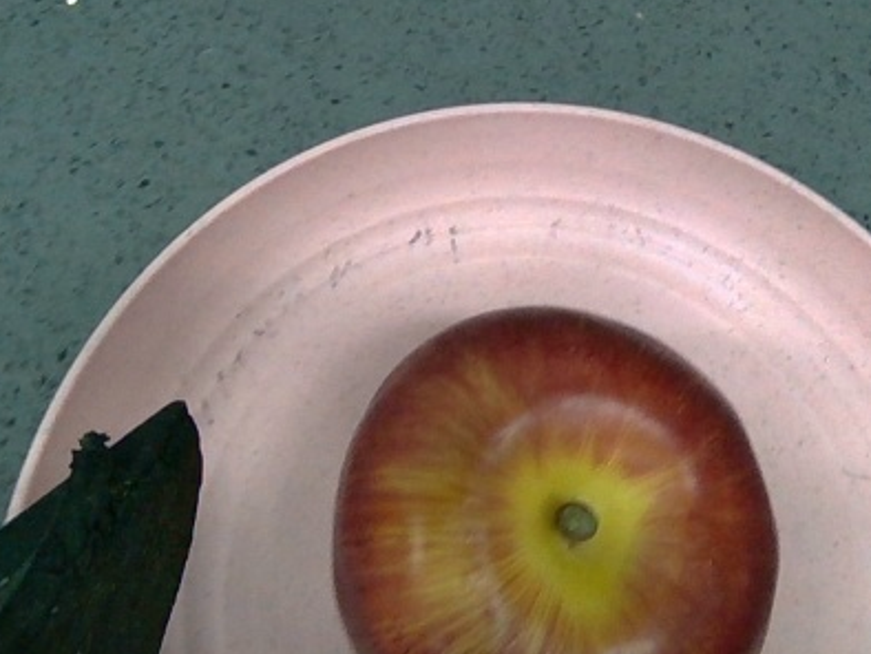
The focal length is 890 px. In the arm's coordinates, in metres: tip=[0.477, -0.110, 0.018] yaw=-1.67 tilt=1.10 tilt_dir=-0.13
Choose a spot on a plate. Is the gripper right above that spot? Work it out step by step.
Plate: at (438, 244)
Where the gripper would land: (524, 532)
Offset right in the image ≈ -0.014 m
Offset up in the image ≈ 0.088 m
Image right, in the arm's axes = (cos(yaw), sin(yaw)) = (cos(-1.67), sin(-1.67)) = (-0.099, -0.995)
Image up, in the arm's axes = (-sin(yaw), cos(yaw)) = (0.995, -0.099)
Move = offset right * image right + offset up * image up = -0.014 * (-0.099, -0.995) + 0.088 * (0.995, -0.099) = (0.089, 0.005) m
New position = tip + move = (0.477, -0.110) + (0.089, 0.005) = (0.566, -0.105) m
Distance to move = sqrt(0.089^2 + 0.005^2) = 0.089 m
Lined up (within 0.02 m)? 0.089 >= 0.02, so no
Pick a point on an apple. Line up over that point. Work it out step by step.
Apple: at (558, 542)
Where the gripper would land: (524, 532)
Offset right in the image ≈ 0.005 m
Offset up in the image ≈ 0.000 m
Image right, in the arm's axes = (cos(yaw), sin(yaw)) = (cos(-1.67), sin(-1.67)) = (-0.099, -0.995)
Image up, in the arm's axes = (-sin(yaw), cos(yaw)) = (0.995, -0.099)
Move = offset right * image right + offset up * image up = 0.005 * (-0.099, -0.995) + 0.000 * (0.995, -0.099) = (0.000, -0.005) m
New position = tip + move = (0.477, -0.110) + (0.000, -0.005) = (0.477, -0.115) m
Distance to move = sqrt(0.000^2 + (-0.005)^2) = 0.005 m
Lined up before the move (within 0.02 m)? 0.005 < 0.02, so yes
